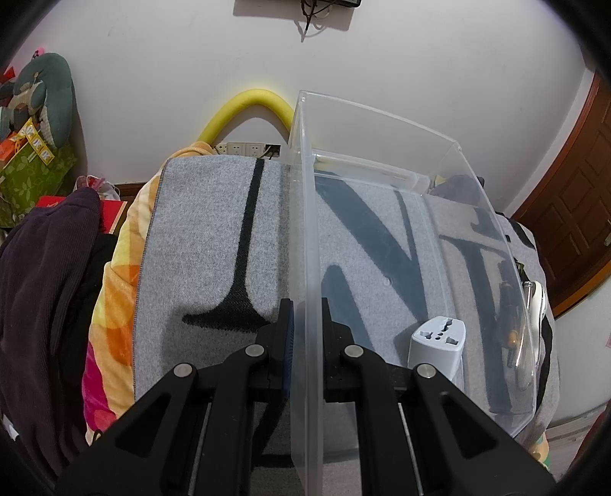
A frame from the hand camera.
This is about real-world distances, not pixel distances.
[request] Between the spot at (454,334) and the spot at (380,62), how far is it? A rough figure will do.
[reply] 99 cm.
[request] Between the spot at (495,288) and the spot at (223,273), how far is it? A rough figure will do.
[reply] 20 cm.
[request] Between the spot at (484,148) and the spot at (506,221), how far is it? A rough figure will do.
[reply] 121 cm.
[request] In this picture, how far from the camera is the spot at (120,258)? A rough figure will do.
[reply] 23 cm.
